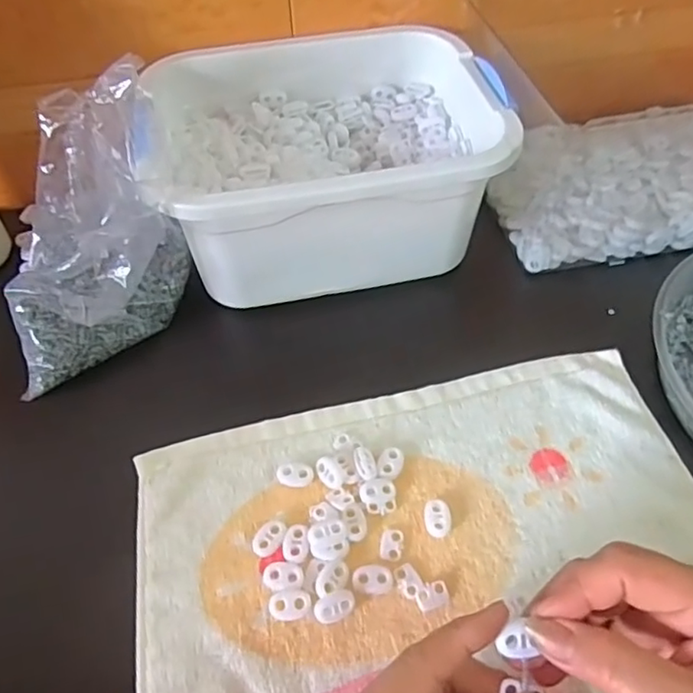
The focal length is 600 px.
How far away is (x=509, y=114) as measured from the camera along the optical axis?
1.331ft

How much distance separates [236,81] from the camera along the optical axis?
48.4cm

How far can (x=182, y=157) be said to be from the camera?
1.441ft

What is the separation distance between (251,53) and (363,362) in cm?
27.2

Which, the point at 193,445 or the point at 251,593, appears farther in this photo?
the point at 193,445

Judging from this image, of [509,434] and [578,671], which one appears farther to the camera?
[509,434]

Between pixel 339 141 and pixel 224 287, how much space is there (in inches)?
6.44

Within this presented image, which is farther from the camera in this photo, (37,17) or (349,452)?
(37,17)

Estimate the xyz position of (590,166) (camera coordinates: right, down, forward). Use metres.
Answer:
(0.217, -0.160, 0.535)

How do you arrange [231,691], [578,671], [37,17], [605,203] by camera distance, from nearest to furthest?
[578,671] → [231,691] → [37,17] → [605,203]

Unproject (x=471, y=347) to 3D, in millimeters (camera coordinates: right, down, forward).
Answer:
(111, 1, 533)

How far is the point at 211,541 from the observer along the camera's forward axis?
35.1cm

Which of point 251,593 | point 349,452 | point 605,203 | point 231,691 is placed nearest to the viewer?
point 231,691

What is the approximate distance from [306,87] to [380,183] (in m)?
0.186

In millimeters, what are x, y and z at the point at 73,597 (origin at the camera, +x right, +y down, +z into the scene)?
(-225, 206, 494)

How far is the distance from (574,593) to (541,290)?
294 mm

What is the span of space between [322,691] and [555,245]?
355 millimetres

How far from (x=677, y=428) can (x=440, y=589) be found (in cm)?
19.4

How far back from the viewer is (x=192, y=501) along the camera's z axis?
36.7 cm

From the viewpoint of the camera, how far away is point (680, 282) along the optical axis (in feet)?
1.501

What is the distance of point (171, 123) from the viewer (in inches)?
18.48

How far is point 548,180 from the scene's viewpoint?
526mm

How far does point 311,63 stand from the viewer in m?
0.501
